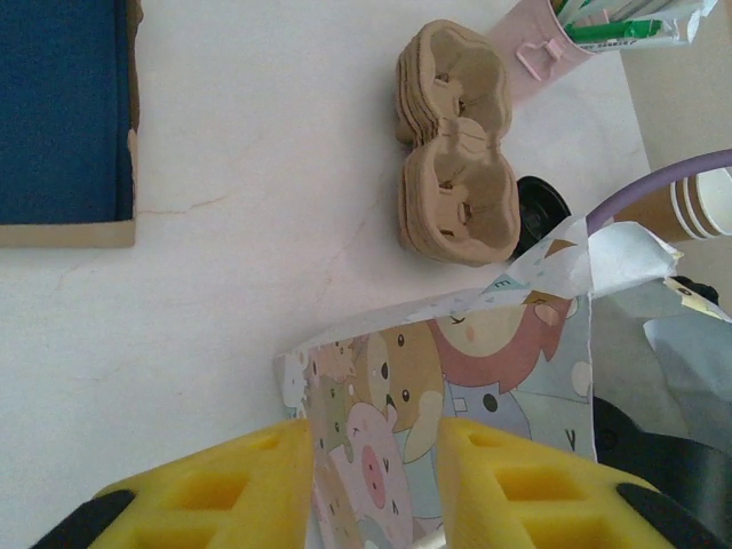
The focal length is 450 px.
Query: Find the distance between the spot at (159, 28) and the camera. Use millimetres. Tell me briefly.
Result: Approximately 351 mm.
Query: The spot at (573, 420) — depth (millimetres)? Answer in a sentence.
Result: The depth is 106 mm.
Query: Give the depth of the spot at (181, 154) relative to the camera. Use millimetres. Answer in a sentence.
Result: I'd say 341 mm.
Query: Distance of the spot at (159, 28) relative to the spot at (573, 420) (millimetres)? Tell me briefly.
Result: ~397 mm
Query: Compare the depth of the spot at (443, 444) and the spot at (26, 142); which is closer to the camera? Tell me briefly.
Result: The spot at (443, 444).
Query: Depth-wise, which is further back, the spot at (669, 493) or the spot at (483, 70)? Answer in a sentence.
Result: The spot at (483, 70) sits farther back.
